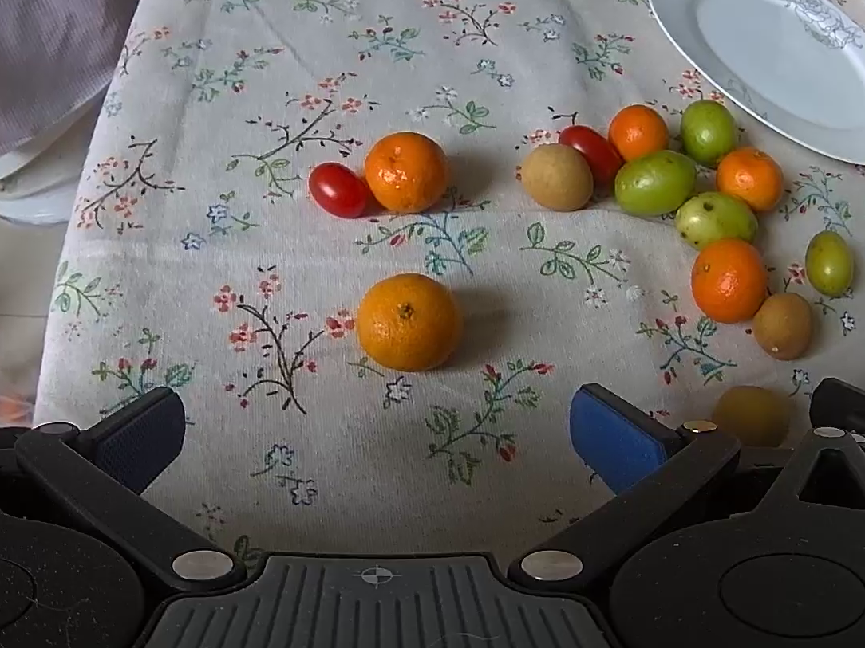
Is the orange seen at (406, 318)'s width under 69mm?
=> Yep.
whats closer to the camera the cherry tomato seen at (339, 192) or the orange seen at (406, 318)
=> The orange.
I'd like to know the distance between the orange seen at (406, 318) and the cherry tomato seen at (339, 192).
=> About 69mm.
